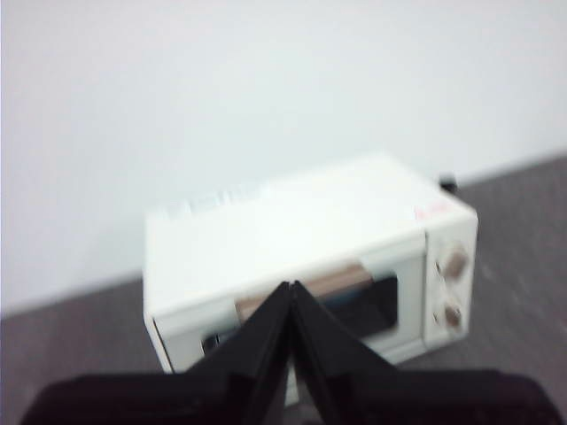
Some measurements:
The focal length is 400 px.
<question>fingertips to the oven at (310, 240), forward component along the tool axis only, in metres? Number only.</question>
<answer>0.294</answer>
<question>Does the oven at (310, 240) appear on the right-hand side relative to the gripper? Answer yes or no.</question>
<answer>yes</answer>
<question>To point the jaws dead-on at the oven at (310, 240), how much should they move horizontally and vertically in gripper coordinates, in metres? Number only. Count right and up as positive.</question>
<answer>[0.021, -0.110]</answer>
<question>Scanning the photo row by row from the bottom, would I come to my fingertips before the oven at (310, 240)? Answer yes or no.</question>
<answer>yes</answer>
